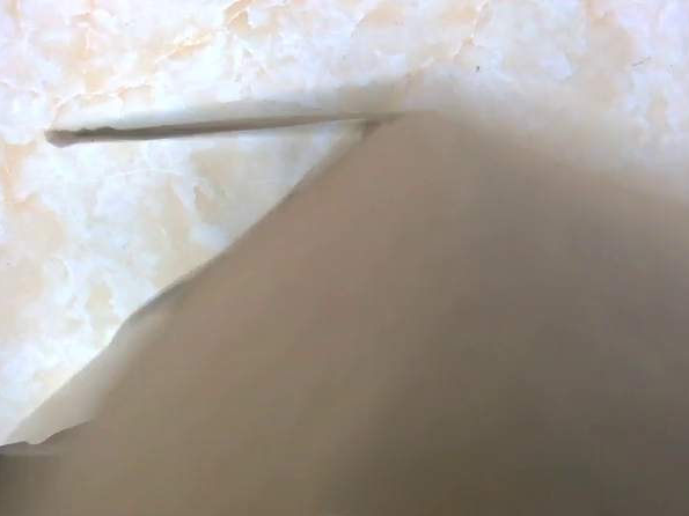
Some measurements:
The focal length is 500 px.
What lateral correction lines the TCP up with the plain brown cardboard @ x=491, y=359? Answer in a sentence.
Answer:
Taken left-right from the claw, the plain brown cardboard is located 0.06 metres right.
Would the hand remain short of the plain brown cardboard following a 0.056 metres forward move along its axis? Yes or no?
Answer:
Yes
